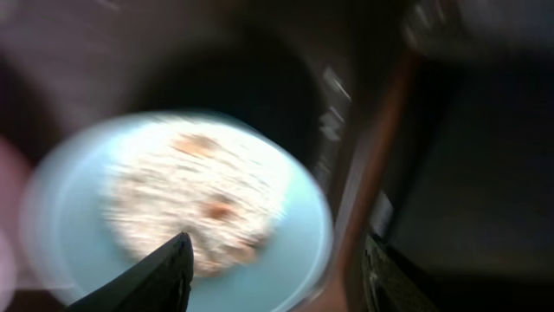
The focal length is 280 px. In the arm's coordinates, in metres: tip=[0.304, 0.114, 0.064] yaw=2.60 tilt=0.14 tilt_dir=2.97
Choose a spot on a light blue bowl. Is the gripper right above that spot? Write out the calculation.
Light blue bowl: pixel (70, 198)
Where the gripper would land: (258, 172)
Error right in the image ~ -0.099 m
Error up in the image ~ -0.008 m
Image right, in the arm's axes = (cos(yaw), sin(yaw)) = (cos(2.60), sin(2.60)) = (-0.857, 0.516)
Image up, in the arm's axes = (-sin(yaw), cos(yaw)) = (-0.516, -0.857)
Move = error right * image right + error up * image up = -0.099 * (-0.857, 0.516) + (-0.008) * (-0.516, -0.857) = (0.089, -0.044) m
Target = tip + move = (0.304, 0.114) + (0.089, -0.044) = (0.393, 0.070) m
Distance to move = sqrt(0.089**2 + (-0.044)**2) = 0.099 m
Lined up (within 0.02 m)? 0.099 >= 0.02, so no
